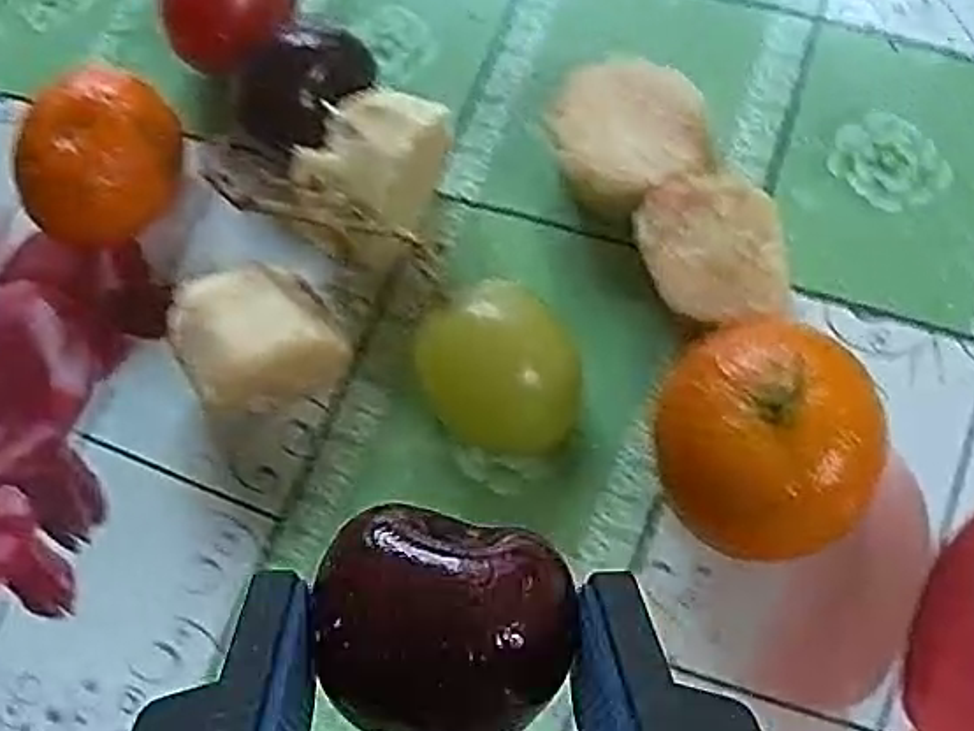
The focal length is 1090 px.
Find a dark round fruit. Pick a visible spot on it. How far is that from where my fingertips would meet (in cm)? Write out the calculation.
Where the fingertips would meet: pixel (432, 630), depth ≈ 12.9 cm
Dark round fruit: pixel (310, 64), depth ≈ 20.2 cm
Ahead = object depth − fingertip depth = 20.2 − 12.9 = 7.3 cm
Right of the fingertips ≈ -2.3 cm
Down from the fingertips ≈ -8.8 cm
Distance = √(ahead² + right² + down²) = √(7.3² + (-2.3)² + (-8.8)²) = 11.7 cm
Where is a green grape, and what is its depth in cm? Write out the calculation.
Pixel: (496, 364)
Edge pixels: (450, 298), (551, 450)
Span in pixels = √((551 − 450)² + (450 − 298)²) = 182 px
Physical span ≈ 2.9 cm
Distance = focal length × physical span ÷ span in pixels = 1090 × 2.9 ÷ 182 = 17.4 cm
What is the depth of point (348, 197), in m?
0.182
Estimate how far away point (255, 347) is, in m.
0.179
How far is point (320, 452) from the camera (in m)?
0.195
